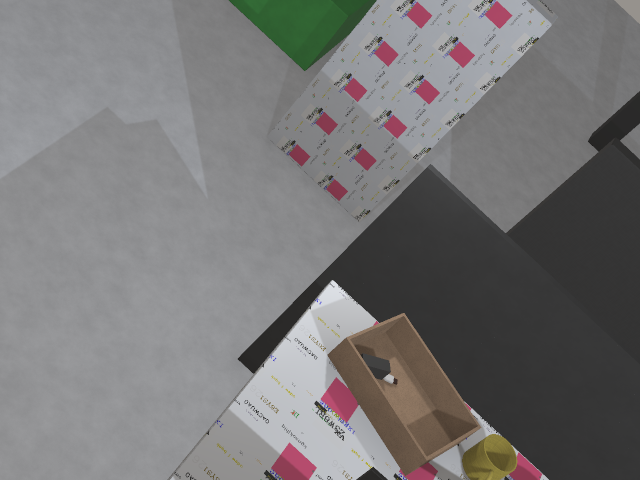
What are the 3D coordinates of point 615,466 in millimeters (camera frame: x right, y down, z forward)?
(748, 573, 2751)

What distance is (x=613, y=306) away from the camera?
3.616 m

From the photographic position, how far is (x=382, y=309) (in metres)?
2.830

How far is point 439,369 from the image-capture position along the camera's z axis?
7.773ft

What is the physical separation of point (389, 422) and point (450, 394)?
19.4 cm

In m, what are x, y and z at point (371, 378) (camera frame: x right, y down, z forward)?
(0.106, 0.286, 2.243)

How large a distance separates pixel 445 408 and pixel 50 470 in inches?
38.59

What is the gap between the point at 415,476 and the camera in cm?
225.3

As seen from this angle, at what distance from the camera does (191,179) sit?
11.422 feet

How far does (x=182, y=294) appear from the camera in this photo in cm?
318.4

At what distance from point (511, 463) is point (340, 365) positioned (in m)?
0.431

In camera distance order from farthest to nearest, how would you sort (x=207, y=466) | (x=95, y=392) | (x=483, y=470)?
(x=95, y=392), (x=483, y=470), (x=207, y=466)

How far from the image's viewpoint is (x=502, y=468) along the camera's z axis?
93.10 inches

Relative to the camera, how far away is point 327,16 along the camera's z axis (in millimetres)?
3998

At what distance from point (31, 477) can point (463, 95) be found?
172.3 centimetres

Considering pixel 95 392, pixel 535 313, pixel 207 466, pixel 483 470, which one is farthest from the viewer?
pixel 95 392

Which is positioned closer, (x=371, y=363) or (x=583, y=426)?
(x=371, y=363)

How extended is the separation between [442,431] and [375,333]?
0.257 meters

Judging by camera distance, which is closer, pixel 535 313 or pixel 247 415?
pixel 247 415

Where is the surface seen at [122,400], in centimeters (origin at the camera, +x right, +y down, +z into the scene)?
(-52.0, 42.2, 286.1)

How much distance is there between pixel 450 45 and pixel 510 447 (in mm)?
1433

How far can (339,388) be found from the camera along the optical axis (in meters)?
2.278

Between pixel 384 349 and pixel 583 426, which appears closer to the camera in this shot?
pixel 384 349
